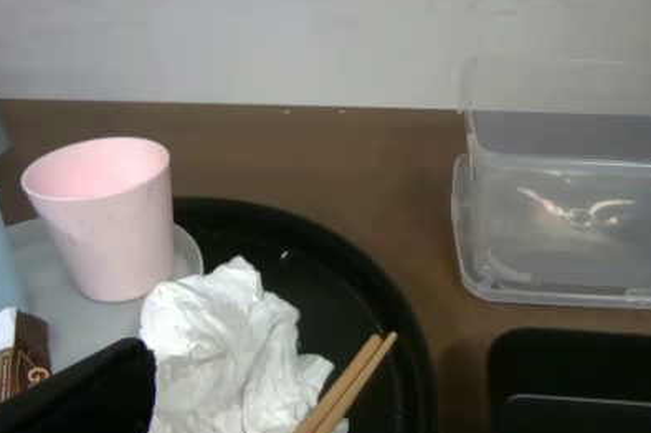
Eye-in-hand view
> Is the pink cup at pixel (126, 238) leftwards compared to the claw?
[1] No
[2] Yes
[2] Yes
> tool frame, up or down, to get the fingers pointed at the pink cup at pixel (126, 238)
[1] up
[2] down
[2] down
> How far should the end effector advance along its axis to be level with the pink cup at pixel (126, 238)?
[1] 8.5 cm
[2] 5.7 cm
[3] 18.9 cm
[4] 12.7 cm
[3] 18.9 cm
